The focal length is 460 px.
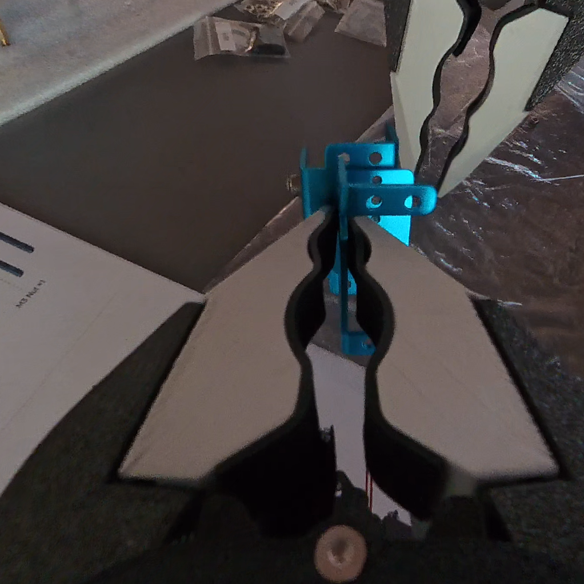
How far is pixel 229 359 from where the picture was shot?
0.278ft

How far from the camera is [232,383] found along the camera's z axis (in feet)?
0.26

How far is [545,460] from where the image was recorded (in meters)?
0.06

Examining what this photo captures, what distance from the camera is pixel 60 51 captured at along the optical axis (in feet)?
0.92

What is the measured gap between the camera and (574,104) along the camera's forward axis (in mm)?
303

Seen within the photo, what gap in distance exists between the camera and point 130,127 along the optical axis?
0.852 feet

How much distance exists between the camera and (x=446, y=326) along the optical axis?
8.7 centimetres

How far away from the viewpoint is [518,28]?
0.18m

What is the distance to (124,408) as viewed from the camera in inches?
3.06
